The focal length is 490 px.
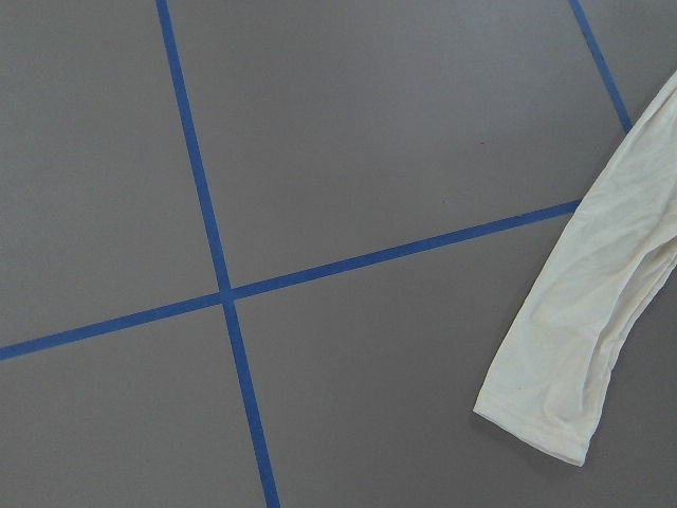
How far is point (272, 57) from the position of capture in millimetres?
465

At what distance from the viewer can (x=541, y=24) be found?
48.6 cm

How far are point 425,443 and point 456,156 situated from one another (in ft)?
0.825

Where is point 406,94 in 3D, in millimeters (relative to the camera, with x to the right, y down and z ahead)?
(64, -152, 462)

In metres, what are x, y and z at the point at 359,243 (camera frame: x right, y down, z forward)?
(0.017, -0.011, 0.428)

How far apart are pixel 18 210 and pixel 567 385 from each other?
19.01 inches

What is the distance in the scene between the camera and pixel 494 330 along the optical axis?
416mm

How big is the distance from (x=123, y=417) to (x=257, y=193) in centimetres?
21.3

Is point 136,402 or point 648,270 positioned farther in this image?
point 648,270

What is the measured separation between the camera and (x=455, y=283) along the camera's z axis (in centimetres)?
42.4

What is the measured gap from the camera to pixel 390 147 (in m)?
0.450

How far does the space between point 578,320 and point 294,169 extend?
0.274m

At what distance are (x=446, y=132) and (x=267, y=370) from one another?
0.267m

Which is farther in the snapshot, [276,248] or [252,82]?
[252,82]

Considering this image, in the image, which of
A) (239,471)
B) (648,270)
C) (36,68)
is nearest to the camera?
(239,471)

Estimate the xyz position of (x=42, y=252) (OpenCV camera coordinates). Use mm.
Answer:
(-250, -4, 415)

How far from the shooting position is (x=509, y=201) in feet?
1.453

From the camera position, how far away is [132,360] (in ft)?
1.306

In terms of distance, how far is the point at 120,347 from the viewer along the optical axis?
15.75 inches

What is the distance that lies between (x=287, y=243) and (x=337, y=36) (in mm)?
211

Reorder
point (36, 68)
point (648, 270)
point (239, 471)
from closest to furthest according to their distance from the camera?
point (239, 471) < point (648, 270) < point (36, 68)

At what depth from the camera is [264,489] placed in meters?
0.381

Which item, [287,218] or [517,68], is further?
[517,68]
